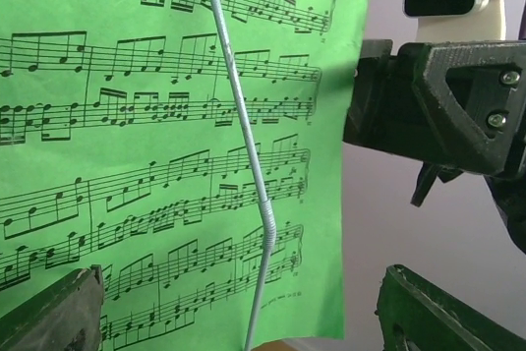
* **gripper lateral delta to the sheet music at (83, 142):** 5 cm left
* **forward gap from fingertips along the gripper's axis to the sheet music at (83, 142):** 3 cm
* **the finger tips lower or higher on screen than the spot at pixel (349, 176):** lower
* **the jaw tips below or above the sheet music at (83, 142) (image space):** below
